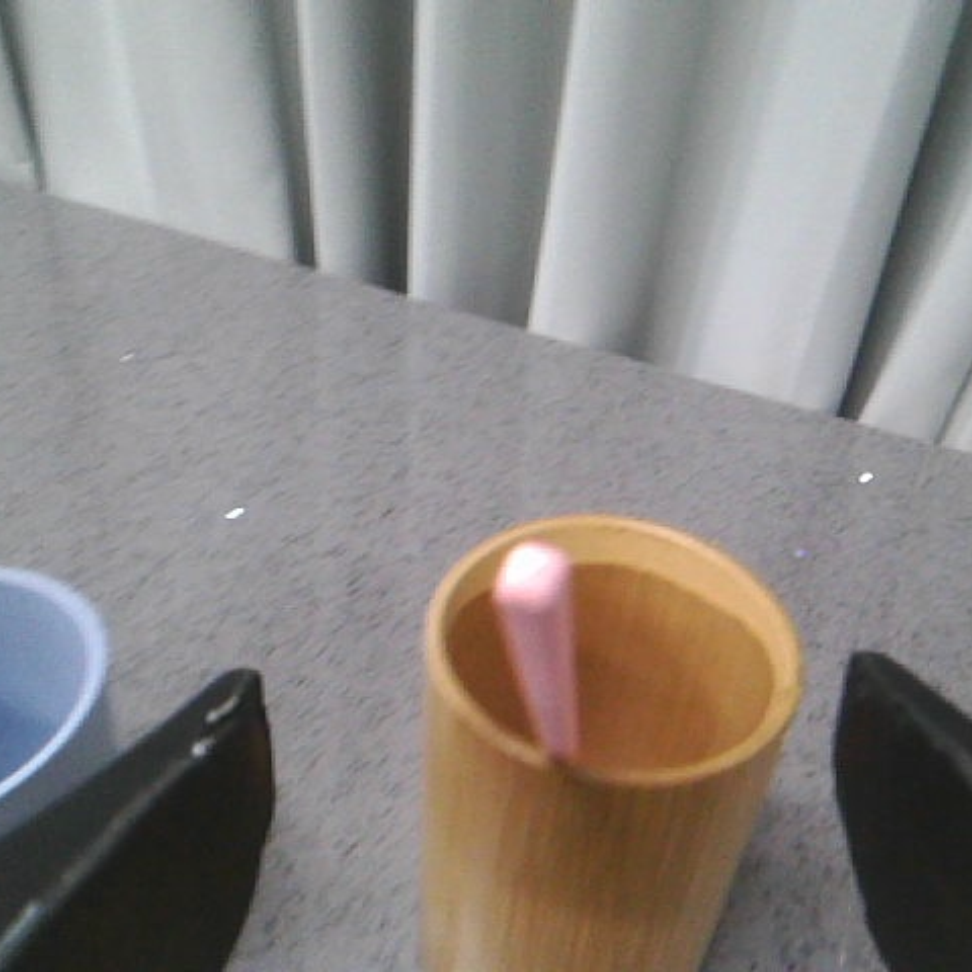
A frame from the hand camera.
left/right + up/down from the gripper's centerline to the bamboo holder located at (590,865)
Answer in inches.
0.2 inches right and 3.0 inches down should do it.

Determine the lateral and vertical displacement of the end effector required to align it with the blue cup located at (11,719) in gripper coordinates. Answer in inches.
The alignment correction needed for the blue cup located at (11,719) in the gripper frame is 5.8 inches left and 3.5 inches down.

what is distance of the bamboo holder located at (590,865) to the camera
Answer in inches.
Estimated at 8.0 inches.

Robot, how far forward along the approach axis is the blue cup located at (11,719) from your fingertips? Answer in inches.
That'd be 5.1 inches.

